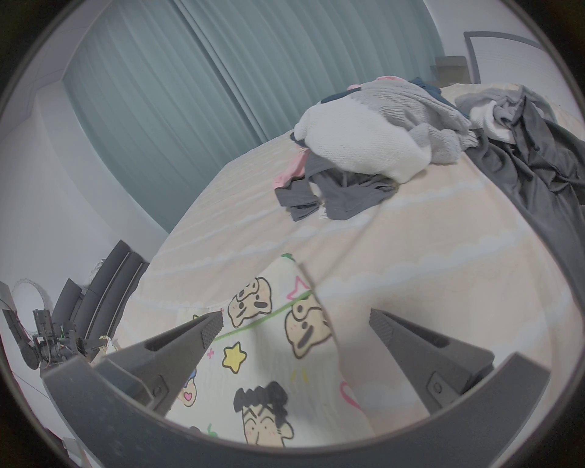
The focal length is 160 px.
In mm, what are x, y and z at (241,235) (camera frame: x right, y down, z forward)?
(-77, 3, 232)

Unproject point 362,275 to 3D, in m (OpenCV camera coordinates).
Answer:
(0.054, 0.032, 0.113)

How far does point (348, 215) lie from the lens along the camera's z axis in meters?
0.16

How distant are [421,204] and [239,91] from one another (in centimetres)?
126.2

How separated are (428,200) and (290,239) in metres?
0.15

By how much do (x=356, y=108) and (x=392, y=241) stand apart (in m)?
0.14

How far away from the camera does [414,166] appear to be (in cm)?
13.9

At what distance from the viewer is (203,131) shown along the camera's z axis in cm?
100.9

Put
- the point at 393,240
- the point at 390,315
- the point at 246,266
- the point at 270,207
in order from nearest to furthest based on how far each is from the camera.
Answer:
the point at 390,315 < the point at 393,240 < the point at 246,266 < the point at 270,207

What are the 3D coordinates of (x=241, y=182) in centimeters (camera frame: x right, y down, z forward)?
(-15.1, -15.5, 45.0)

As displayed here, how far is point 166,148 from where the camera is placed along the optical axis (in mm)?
1051

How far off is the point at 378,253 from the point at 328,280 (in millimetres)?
46

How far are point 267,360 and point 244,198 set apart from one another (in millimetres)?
311

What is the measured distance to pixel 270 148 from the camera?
64.4 centimetres

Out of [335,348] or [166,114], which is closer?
[335,348]

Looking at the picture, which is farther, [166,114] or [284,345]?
[166,114]

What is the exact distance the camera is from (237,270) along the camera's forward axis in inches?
7.09

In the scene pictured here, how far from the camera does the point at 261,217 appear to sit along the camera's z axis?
0.24 meters

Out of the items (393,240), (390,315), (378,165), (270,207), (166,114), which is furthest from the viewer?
(166,114)

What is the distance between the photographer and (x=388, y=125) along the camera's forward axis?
4.87 inches

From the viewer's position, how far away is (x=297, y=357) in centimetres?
8.2

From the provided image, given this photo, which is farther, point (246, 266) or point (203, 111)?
point (203, 111)

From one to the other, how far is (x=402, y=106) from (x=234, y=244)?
0.28m
